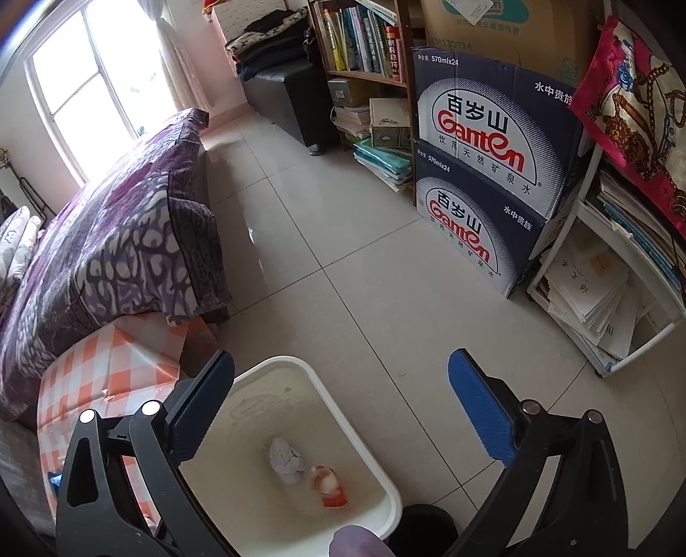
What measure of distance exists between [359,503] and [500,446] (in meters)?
0.429

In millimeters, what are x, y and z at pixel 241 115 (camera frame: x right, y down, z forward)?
(-888, -1429, 1854)

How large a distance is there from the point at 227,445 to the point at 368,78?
2.897ft

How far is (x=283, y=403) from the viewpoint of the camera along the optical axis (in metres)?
0.342

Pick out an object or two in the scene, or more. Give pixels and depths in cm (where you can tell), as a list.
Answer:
- cup (328, 486): 35.9 cm
- white paper rack (600, 291)
- ball (285, 461): 38.5 cm

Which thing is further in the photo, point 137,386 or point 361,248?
point 361,248

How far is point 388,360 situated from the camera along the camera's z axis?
20.17 inches

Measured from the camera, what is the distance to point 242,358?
566mm

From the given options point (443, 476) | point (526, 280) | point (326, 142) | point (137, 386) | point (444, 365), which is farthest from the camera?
point (326, 142)

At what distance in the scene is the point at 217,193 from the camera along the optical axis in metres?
1.050

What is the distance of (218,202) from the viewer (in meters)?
0.998

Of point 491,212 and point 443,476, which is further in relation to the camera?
point 491,212

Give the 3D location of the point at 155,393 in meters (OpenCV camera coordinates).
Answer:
(-0.266, 0.160, 0.280)

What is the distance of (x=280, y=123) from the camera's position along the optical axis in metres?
1.158

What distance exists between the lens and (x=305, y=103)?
82.0cm

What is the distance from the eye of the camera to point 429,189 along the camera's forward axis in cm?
60.9

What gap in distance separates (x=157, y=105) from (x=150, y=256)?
2236 millimetres

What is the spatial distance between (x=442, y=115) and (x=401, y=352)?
49.6 cm
